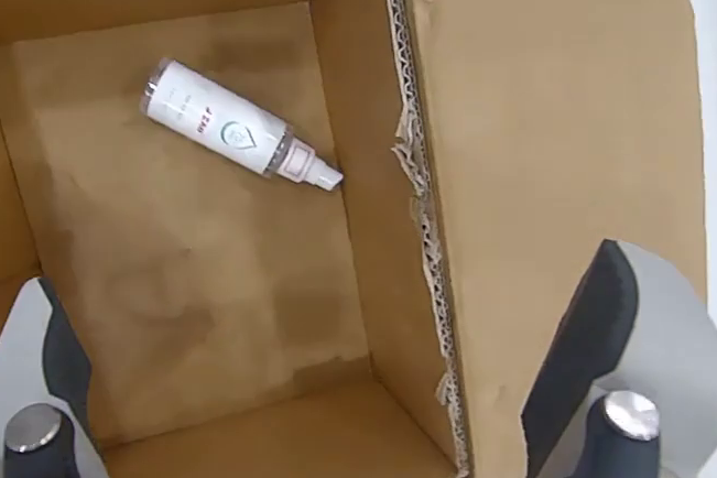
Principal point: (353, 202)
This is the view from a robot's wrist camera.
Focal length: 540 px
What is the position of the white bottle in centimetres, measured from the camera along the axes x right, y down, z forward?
(-9.8, -7.8, 32.9)

